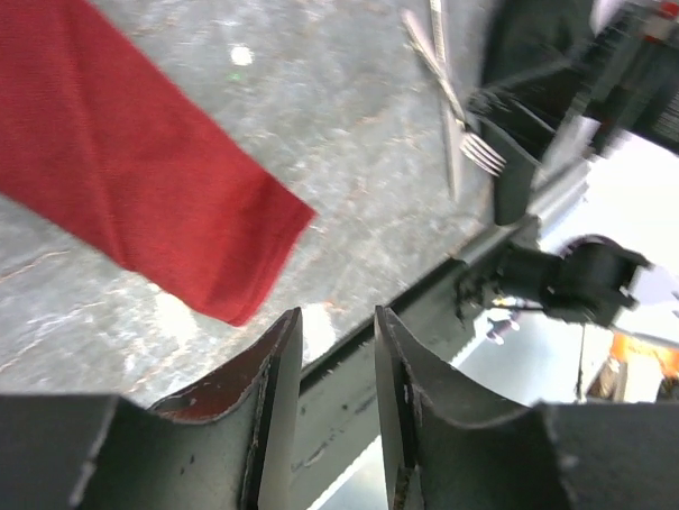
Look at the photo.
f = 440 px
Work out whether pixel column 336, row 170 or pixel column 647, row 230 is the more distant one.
Pixel column 647, row 230.
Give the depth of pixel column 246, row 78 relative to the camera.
0.265 meters.
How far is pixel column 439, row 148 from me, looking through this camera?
0.419 meters.
